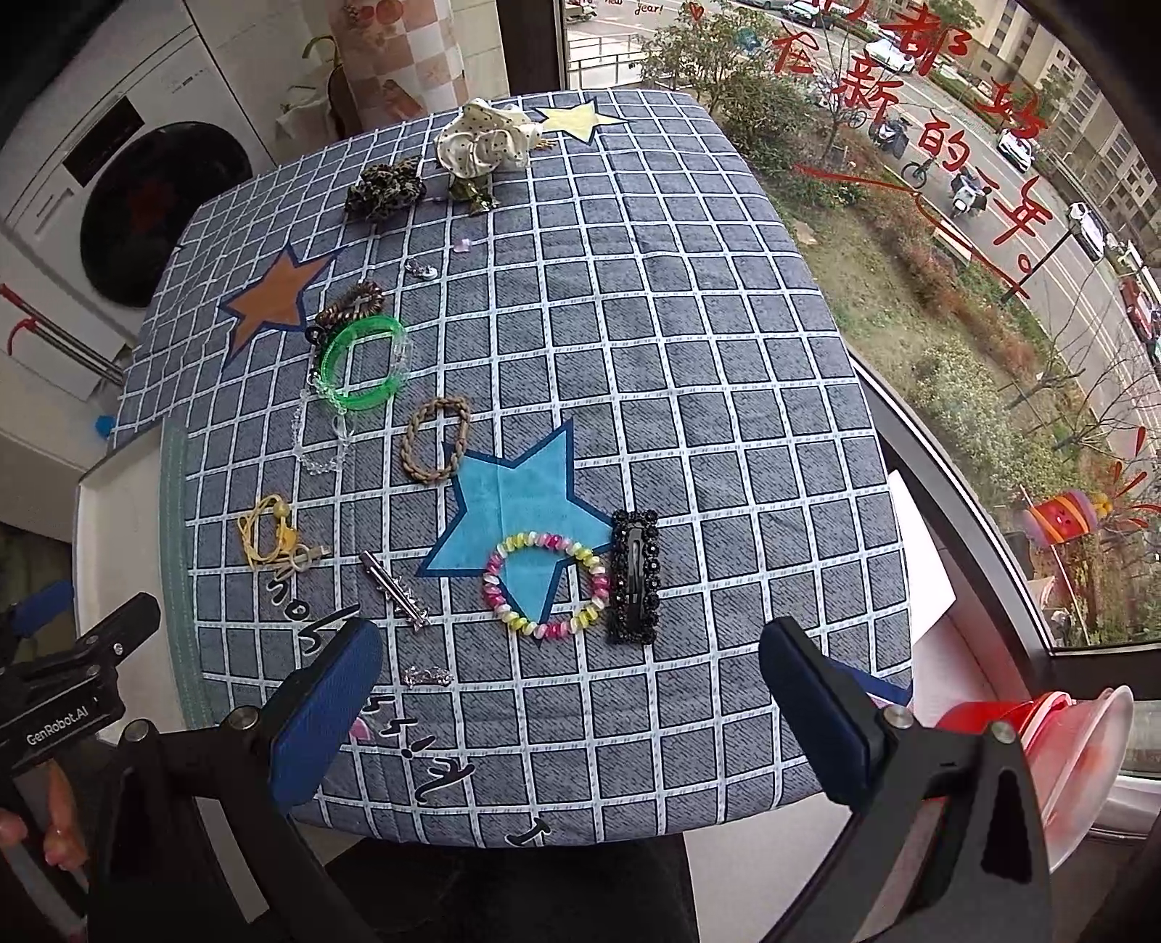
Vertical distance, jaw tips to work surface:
13.6 cm
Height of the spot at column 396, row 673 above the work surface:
0.0 cm
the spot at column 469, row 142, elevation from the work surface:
5.8 cm
